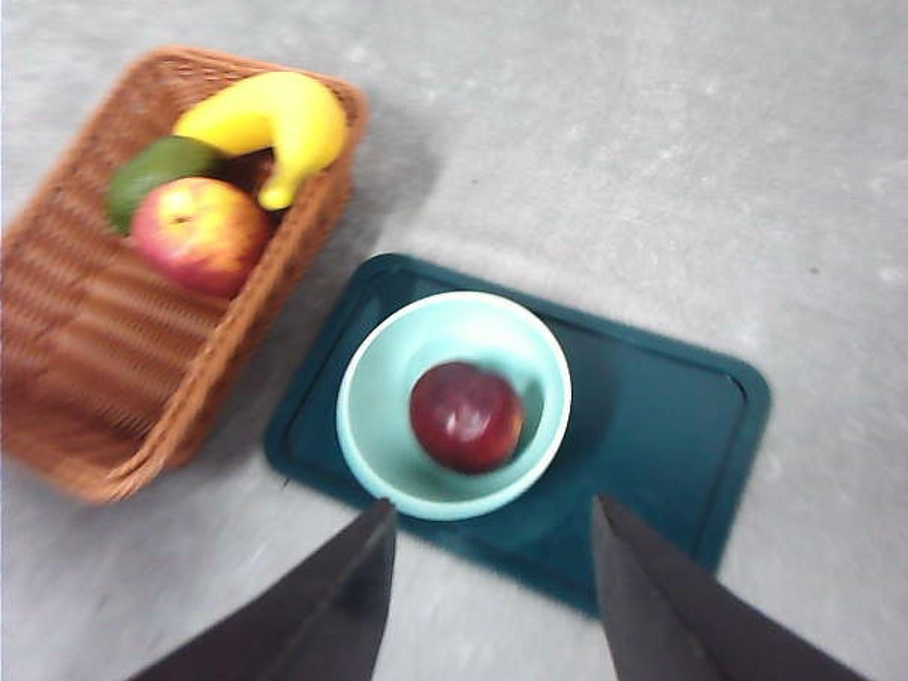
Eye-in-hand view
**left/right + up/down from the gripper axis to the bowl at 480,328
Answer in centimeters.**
0.6 cm left, 5.0 cm down

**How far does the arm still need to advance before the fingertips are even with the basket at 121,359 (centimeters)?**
31.1 cm

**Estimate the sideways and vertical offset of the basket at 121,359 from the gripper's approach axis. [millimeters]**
242 mm left, 90 mm down

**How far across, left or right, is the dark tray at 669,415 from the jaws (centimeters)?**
10.0 cm right

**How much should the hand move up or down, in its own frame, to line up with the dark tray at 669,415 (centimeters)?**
9.6 cm down

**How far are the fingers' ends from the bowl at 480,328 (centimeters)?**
25.9 cm

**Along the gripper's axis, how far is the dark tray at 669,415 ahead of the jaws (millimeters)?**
238 mm

